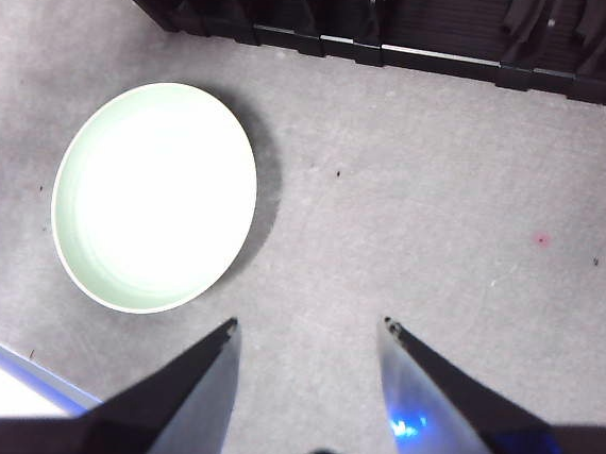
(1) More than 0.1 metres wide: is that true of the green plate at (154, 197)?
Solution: yes
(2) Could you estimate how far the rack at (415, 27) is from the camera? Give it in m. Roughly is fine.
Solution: approximately 0.38 metres
